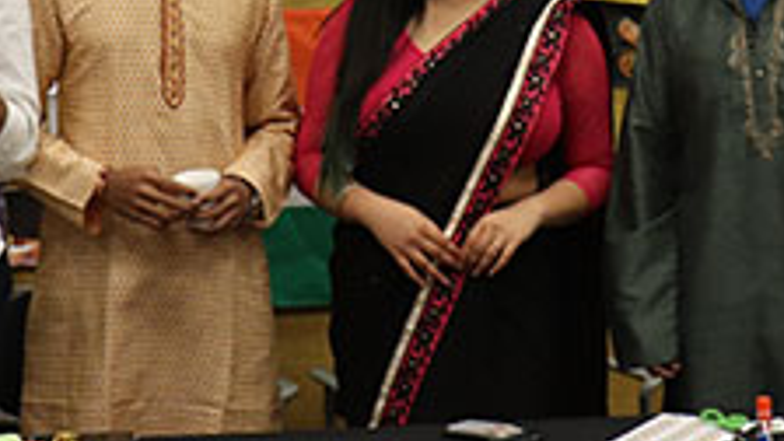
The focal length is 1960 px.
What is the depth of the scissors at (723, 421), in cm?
236.9
